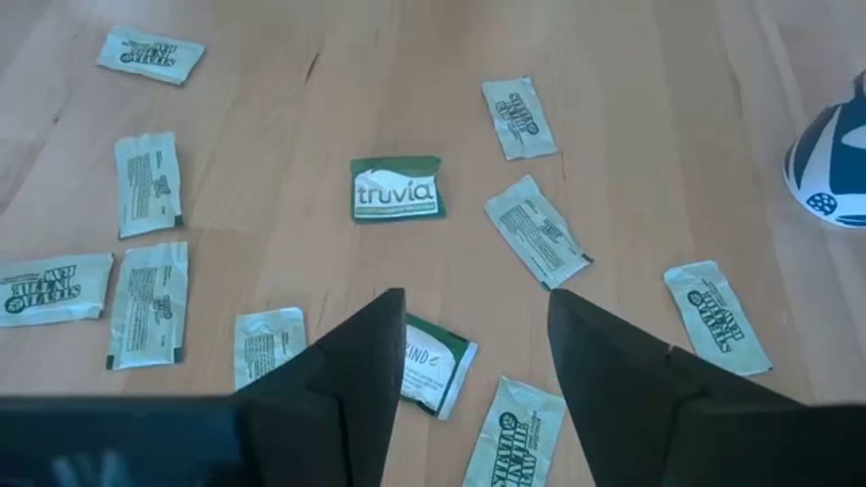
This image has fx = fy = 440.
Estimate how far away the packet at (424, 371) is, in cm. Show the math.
Physical size ≈ 3.6 cm
Edges: (413, 400), (443, 329)
Size in pixels = √((443 - 413)² + (400 - 329)²) = 77 px
Distance = focal length × physical size / size in pixels = 440 × 3.6 / 77 = 20.6 cm
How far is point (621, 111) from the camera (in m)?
0.286
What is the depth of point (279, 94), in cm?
27.6
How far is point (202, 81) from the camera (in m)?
0.277
